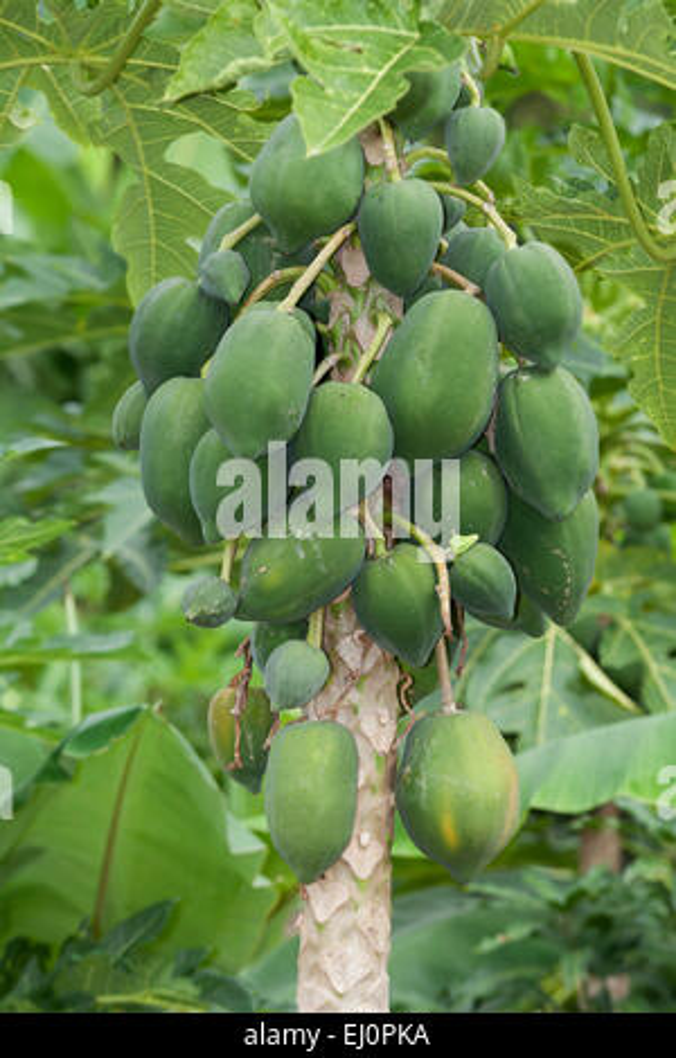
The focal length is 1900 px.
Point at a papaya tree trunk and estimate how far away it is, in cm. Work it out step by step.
Position in the image: (366, 858)
Opposite edges: (343, 1011), (348, 602)
Apparent size = √((348 - 343)² + (1011 - 602)²) = 409 px
Real size ≈ 41.3 cm
Depth = focal length · real size / apparent size = 1900 · 41.3 / 409 = 191.9 cm
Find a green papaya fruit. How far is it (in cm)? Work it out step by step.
Position in the image: (458, 791)
Opposite edges: (449, 714), (467, 881)
Apparent size = √((467 - 449)² + (881 - 714)²) = 168 px
Real size ≈ 16.7 cm
Depth = focal length · real size / apparent size = 1900 · 16.7 / 168 = 188.9 cm
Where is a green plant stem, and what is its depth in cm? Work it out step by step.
Position in the image: (316, 269)
Opposite edges: (280, 311), (352, 221)
Apparent size = √((352 - 280)² + (311 - 221)²) = 115 px
Real size ≈ 11.9 cm
Depth = focal length · real size / apparent size = 1900 · 11.9 / 115 = 196.6 cm
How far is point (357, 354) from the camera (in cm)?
200.5
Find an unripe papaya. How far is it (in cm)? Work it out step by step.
Position in the image: (440, 377)
Opposite edges: (424, 458), (456, 291)
Apparent size = √((456 - 424)² + (458 - 291)²) = 170 px
Real size ≈ 17.2 cm
Depth = focal length · real size / apparent size = 1900 · 17.2 / 170 = 192.2 cm
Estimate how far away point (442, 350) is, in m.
1.909
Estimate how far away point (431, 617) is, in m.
1.909
